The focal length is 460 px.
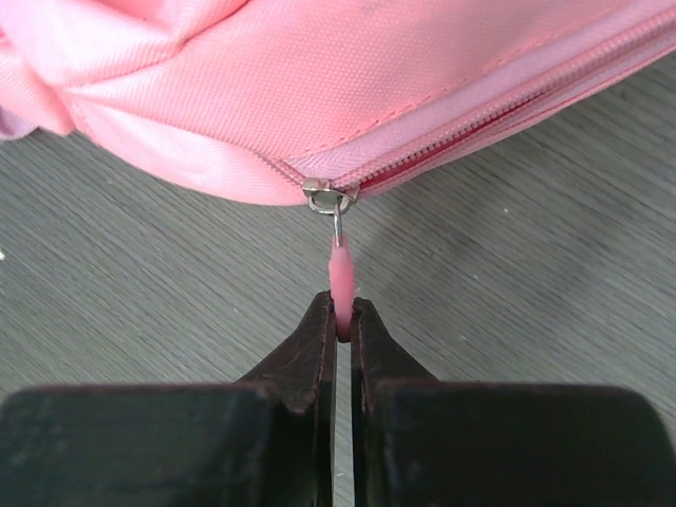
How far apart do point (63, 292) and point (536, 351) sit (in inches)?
8.36

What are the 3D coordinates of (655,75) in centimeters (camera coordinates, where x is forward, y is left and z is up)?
(14.1, -10.1, 5.7)

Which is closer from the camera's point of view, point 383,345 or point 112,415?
point 112,415

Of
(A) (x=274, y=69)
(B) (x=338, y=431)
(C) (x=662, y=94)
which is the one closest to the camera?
(A) (x=274, y=69)

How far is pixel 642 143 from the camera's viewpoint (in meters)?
0.144

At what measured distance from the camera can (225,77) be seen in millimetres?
97

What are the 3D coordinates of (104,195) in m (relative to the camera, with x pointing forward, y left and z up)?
(0.209, 0.105, 0.026)

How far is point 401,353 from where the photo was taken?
9.6 cm

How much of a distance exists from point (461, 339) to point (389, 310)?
2.9 cm

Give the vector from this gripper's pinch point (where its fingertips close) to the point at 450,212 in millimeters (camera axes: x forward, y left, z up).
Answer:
(15, -39, 32)

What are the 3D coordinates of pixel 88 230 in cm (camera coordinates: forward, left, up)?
(21.4, 11.5, 1.0)

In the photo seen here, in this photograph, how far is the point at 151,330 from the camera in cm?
21.0

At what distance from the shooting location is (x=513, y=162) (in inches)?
6.15

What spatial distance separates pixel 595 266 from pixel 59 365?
244 millimetres

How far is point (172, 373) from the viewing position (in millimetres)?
210

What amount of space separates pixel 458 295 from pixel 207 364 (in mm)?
114

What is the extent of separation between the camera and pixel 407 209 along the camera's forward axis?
16.9cm

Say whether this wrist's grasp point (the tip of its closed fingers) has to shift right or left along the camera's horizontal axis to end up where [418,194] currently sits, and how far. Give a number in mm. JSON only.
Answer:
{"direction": "right", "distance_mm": 27}

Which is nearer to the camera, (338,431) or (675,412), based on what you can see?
(338,431)

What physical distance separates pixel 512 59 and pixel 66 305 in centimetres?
22.1

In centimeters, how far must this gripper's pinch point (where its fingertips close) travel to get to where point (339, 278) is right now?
2.8

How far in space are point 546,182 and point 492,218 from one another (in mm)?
21

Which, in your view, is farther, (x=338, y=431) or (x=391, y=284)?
(x=391, y=284)

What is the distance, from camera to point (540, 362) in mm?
162

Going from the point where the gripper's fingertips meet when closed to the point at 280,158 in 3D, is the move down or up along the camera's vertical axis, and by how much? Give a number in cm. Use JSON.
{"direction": "up", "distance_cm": 3.9}

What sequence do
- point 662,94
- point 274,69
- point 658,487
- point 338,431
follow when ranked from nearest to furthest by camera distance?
1. point 658,487
2. point 274,69
3. point 338,431
4. point 662,94

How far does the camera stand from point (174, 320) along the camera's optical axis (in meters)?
0.206
